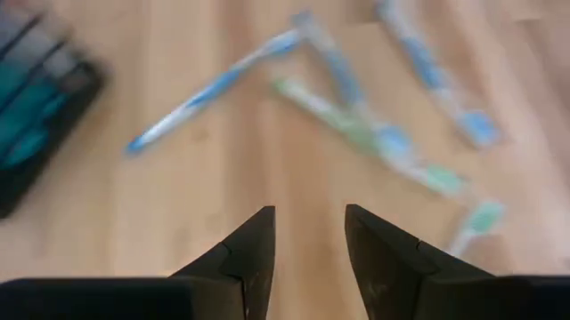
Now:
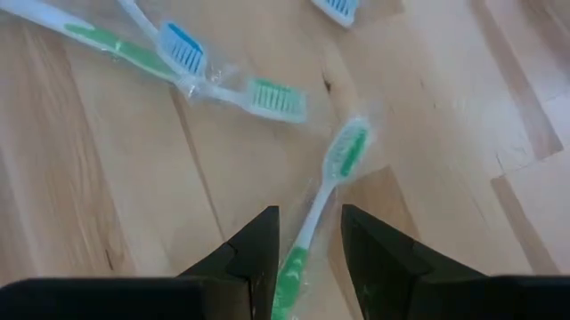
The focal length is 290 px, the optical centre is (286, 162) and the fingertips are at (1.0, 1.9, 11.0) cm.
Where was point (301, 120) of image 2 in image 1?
[454, 194]
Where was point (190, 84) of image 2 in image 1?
[396, 160]
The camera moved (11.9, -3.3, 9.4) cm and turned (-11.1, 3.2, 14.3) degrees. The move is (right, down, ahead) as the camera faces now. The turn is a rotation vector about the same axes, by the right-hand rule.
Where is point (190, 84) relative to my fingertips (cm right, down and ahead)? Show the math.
Match in image 1: (396, 160)
Lens distortion: small
Corrected for the turn = (396, 160) rotated by (11.1, -3.2, -14.3) degrees = (370, 78)
Parallax in x = 370 - 190 = 180 px
Pixels from centre = 370 - 286 = 84 px
Depth = (focal length · move right - pixels from centre · move ahead) / parallax = (290 · 11.9 - 84 · 9.4) / 180 = (3451 - 789.6) / 180 = 2661.4 / 180 = 14.8 cm
Right of the camera = (x - centre x) · depth / focal length = (190 - 286) · 14.8 / 290 = -4.9 cm
Down from the camera = (y - centre y) · depth / focal length = (84 - 162) · 14.8 / 290 = -4.0 cm
From the fingertips = (right, down, depth) - fingertips = (-4.9, -4.0, 14.8) - (1.0, 1.9, 11.0) = (-5.9, -5.9, 3.8) cm
If I closed now, would that point be between the fingertips? no
